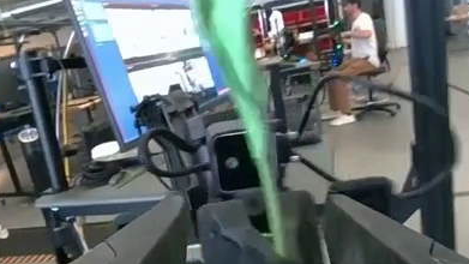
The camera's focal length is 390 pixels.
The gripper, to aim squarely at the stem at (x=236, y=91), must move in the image up.
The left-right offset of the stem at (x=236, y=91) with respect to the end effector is 0.4cm left.
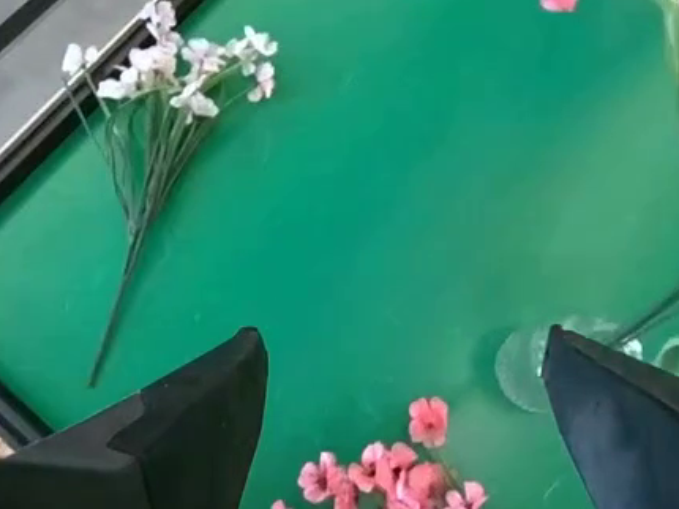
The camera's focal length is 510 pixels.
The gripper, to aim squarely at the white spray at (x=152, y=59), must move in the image up.
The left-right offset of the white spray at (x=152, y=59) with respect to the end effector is 18.3cm left.
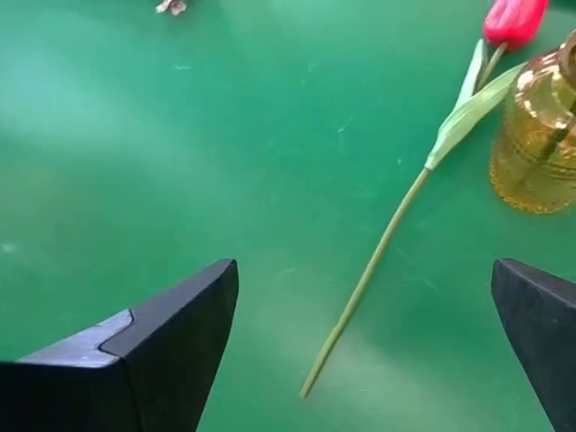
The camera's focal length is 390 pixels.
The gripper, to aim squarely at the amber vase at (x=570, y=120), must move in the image up.
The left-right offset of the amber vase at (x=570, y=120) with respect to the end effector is 8.9cm right.
